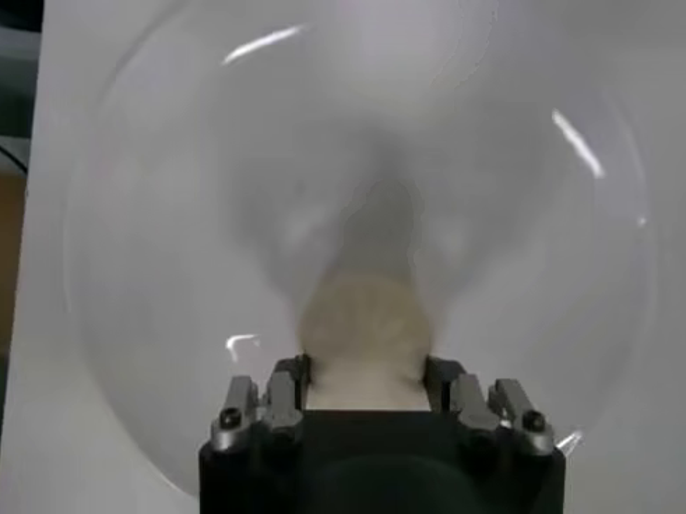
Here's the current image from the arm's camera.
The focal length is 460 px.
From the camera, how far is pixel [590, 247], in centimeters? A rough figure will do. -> 27 cm
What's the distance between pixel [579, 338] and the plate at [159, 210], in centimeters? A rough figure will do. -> 25 cm
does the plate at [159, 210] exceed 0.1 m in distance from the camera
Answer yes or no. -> yes
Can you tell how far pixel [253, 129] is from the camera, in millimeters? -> 255 mm
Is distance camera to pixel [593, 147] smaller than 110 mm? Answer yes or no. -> no
